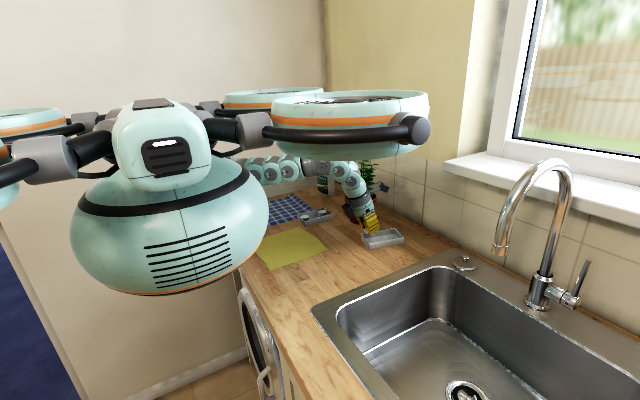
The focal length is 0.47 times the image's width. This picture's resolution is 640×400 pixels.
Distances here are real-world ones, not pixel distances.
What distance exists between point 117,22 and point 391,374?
134.2 centimetres

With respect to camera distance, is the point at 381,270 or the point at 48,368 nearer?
the point at 381,270

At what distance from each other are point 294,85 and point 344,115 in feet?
3.571

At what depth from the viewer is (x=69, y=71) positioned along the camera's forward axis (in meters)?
1.007

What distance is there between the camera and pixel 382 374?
762mm

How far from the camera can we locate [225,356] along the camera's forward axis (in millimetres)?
1651

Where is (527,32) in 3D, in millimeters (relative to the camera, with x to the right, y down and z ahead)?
(508, -410, 762)

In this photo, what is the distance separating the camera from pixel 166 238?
0.445 meters

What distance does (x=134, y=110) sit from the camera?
0.395 metres

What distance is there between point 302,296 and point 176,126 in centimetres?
55.7

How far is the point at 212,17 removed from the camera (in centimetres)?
114.8

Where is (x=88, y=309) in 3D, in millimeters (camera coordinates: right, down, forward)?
(-938, 443, 1260)

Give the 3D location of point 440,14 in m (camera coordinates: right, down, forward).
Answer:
(0.327, -0.504, 0.846)

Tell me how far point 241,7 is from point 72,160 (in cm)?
108.8

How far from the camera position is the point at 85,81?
1.033 metres

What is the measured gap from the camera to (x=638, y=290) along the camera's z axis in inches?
23.79

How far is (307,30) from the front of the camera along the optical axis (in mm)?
1328

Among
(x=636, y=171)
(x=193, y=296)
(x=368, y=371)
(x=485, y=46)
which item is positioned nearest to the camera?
(x=368, y=371)

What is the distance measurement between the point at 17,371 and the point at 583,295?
2577 millimetres

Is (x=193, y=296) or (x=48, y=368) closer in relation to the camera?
(x=193, y=296)

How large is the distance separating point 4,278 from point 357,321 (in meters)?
3.246

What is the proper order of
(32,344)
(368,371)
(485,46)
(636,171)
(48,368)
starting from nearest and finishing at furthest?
(368,371) < (636,171) < (485,46) < (48,368) < (32,344)

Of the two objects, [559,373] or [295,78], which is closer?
[559,373]
